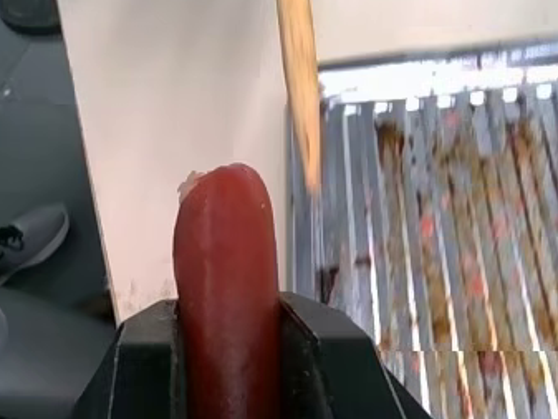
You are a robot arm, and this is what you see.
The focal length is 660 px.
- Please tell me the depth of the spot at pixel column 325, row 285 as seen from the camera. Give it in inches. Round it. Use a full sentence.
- The spot at pixel column 325, row 285 appears at a camera distance of 9 in.
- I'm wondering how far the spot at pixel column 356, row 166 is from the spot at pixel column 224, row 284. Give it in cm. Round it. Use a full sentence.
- distance from the spot at pixel column 224, row 284 to the spot at pixel column 356, row 166 is roughly 19 cm
